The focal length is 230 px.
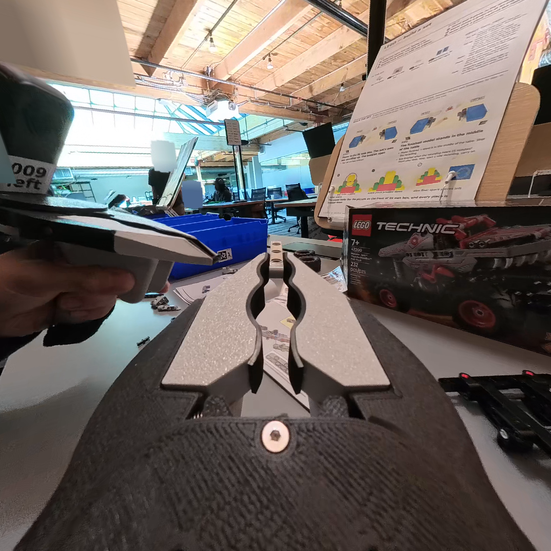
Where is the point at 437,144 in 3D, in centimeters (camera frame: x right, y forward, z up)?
(27.4, 39.1, 22.2)

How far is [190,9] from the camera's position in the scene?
295.1 cm

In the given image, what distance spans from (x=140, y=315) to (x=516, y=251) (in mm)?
487

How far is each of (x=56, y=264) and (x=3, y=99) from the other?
0.10 meters

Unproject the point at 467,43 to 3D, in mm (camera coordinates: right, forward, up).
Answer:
(331, 397, 399)

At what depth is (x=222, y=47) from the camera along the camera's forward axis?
4.18 m

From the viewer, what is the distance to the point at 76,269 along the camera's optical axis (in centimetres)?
16.5

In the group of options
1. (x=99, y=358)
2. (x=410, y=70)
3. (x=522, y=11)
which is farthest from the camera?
(x=410, y=70)

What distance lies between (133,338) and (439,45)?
73.4 cm

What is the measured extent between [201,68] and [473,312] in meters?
6.53

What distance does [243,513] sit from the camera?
40 millimetres

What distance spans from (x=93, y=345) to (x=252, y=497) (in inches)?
14.11

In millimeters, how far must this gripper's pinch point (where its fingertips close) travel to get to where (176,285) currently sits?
417

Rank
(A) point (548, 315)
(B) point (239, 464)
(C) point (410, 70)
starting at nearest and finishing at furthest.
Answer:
(B) point (239, 464)
(A) point (548, 315)
(C) point (410, 70)

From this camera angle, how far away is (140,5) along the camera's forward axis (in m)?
3.14

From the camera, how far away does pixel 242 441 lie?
4.9 cm

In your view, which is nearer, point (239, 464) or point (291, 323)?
point (239, 464)

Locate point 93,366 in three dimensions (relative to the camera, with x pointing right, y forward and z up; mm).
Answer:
(-209, 266, -105)

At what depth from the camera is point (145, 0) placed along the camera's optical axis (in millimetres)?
3072

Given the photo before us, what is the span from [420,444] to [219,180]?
15.870 feet

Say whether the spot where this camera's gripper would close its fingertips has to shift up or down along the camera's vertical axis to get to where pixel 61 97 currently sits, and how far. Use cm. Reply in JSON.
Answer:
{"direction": "up", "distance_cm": 11.5}

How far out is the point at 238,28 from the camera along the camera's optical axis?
377.4 centimetres

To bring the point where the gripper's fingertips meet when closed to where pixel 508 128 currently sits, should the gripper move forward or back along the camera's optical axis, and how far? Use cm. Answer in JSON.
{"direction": "forward", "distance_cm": 17.3}

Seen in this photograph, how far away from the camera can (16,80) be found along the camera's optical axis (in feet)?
0.47

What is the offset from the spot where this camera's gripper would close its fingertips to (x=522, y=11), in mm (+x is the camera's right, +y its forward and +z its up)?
(377, 200, 388)

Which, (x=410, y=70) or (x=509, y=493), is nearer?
(x=509, y=493)

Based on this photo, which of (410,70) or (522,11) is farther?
(410,70)
